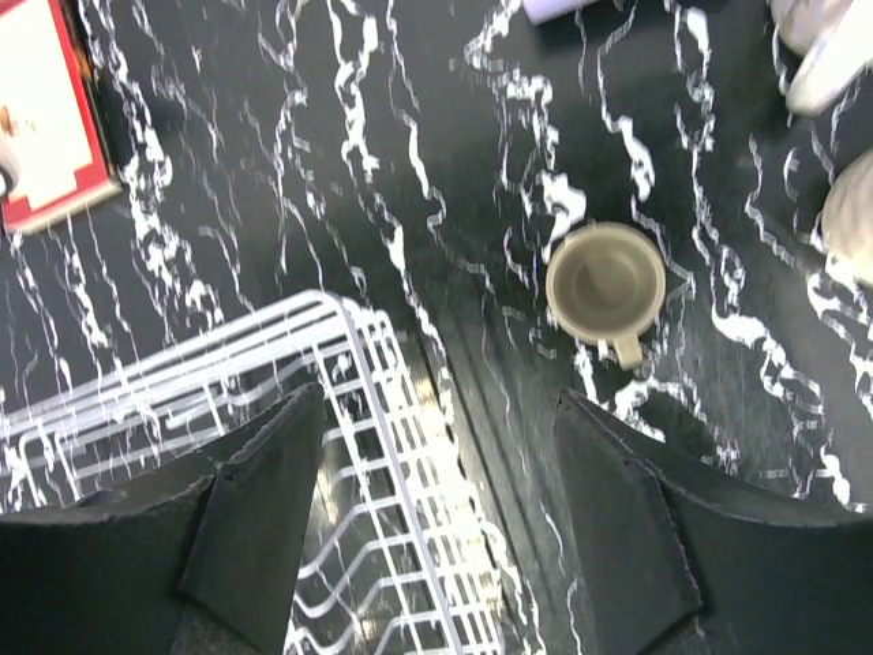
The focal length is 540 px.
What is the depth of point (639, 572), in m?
0.085
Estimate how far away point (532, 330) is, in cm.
37.7
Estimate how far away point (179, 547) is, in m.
0.070
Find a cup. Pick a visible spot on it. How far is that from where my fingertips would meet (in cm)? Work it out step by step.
Where the fingertips would meet: pixel (435, 403), depth ≈ 14.9 cm
Cup: pixel (604, 276), depth ≈ 35.1 cm
Ahead = object depth − fingertip depth = 35.1 − 14.9 = 20.2 cm
Right of the fingertips ≈ 10.9 cm
Down from the fingertips ≈ -5.7 cm
Straight-line distance = √(ahead² + right² + down²) = √(20.2² + 10.9² + (-5.7)²) = 23.7 cm
